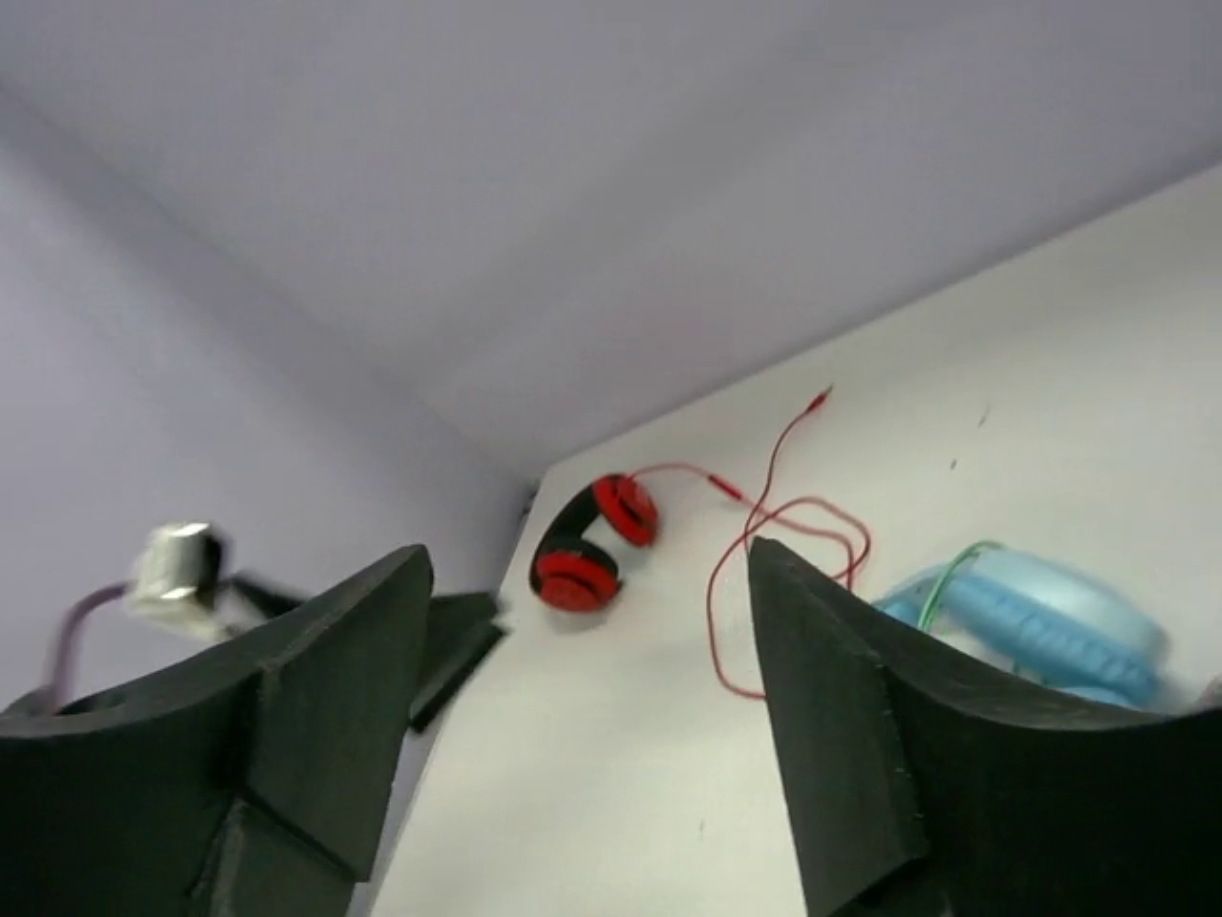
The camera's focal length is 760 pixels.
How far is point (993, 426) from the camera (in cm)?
58.2
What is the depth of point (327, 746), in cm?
9.6
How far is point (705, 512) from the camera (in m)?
0.786
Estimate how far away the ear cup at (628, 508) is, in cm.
80.7
